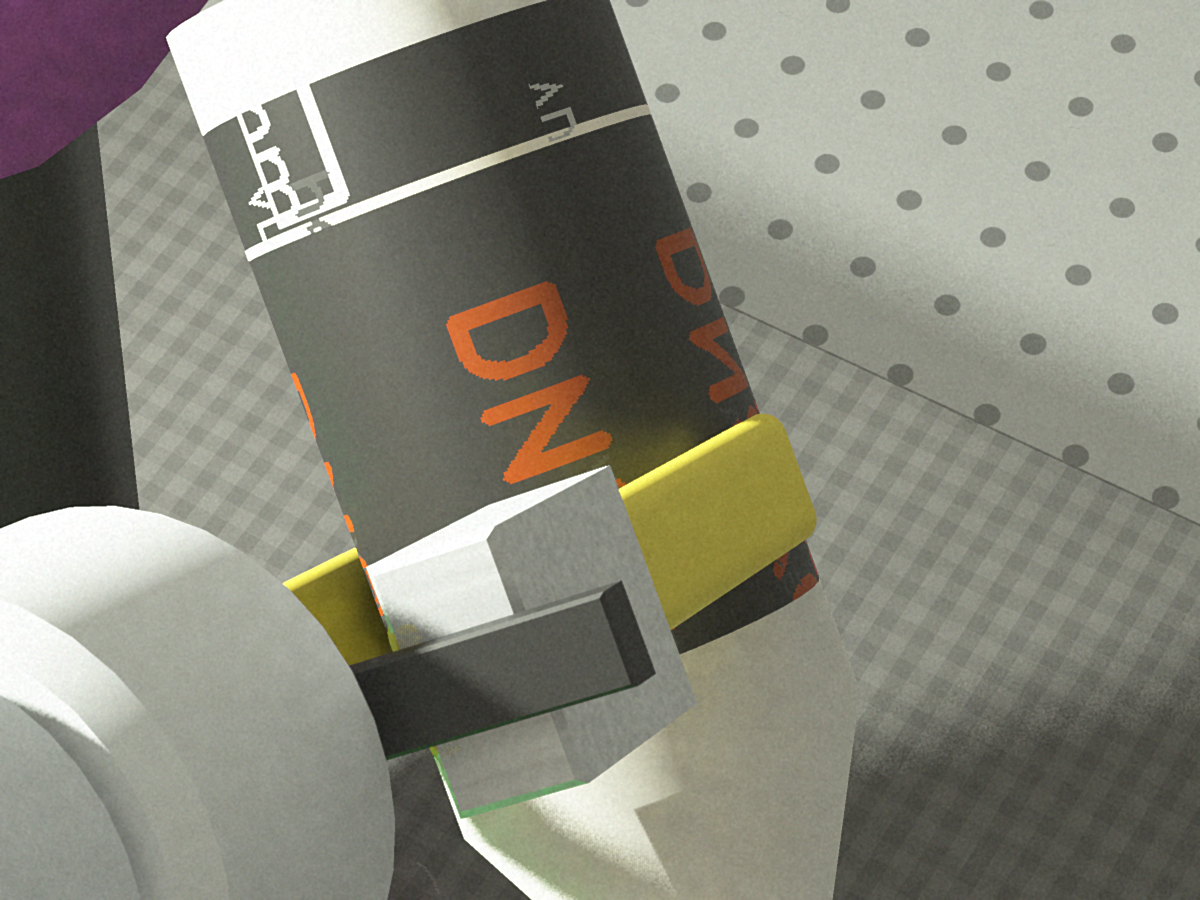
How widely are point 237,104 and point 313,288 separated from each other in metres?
0.03

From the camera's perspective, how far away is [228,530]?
931mm

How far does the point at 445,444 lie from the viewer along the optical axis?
1.468 feet

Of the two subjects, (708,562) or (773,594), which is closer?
(708,562)

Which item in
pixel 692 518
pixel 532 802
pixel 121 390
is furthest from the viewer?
pixel 121 390

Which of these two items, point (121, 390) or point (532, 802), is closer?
point (532, 802)

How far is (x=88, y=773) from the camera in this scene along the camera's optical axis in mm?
318

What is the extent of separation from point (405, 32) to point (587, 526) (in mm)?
100

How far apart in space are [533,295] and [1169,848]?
0.46 metres

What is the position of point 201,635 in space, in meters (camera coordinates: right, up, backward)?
(-0.041, -0.019, -0.334)

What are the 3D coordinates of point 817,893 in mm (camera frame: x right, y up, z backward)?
(31, -64, -469)

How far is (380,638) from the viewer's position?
18.95 inches

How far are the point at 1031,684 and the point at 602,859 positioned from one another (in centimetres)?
45.0

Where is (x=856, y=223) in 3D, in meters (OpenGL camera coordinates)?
(0.142, 0.126, -1.797)

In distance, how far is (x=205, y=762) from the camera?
0.32 meters

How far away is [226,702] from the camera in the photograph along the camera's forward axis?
32.9 centimetres

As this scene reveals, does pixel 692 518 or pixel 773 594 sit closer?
pixel 692 518

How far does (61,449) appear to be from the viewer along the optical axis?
609mm

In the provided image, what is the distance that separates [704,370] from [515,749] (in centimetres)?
11.4

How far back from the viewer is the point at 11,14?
497 millimetres

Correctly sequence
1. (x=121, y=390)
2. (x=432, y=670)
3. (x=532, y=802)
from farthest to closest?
(x=121, y=390) → (x=532, y=802) → (x=432, y=670)

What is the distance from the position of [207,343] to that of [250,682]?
25.24 inches

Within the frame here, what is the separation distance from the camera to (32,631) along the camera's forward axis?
0.32 m
